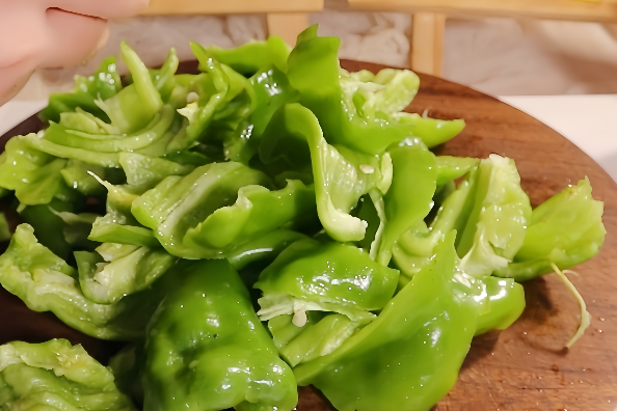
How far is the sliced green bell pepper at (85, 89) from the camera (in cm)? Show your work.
Edges: (39, 117), (117, 70)
True size ≈ 4.0 cm
Apparent size = sqrt((117 - 39)^2 + (117 - 70)^2) = 91 px
Focal length ≈ 650 px
Depth = focal length * true size / apparent size = 650 * 4.0 / 91 = 28.6 cm
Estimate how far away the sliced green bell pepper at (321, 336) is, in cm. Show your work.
Edges: (289, 365), (361, 322)
True size ≈ 2.6 cm
Apparent size = sqrt((361 - 289)^2 + (365 - 322)^2) = 84 px
Depth = focal length * true size / apparent size = 650 * 2.6 / 84 = 20.1 cm
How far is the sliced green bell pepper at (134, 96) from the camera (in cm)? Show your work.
Edges: (121, 44), (163, 104)
True size ≈ 3.0 cm
Apparent size = sqrt((163 - 121)^2 + (104 - 44)^2) = 73 px
Depth = focal length * true size / apparent size = 650 * 3.0 / 73 = 26.7 cm
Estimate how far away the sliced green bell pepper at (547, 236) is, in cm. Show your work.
Edges: (493, 274), (603, 207)
True size ≈ 4.7 cm
Apparent size = sqrt((603 - 493)^2 + (274 - 207)^2) = 129 px
Depth = focal length * true size / apparent size = 650 * 4.7 / 129 = 23.7 cm
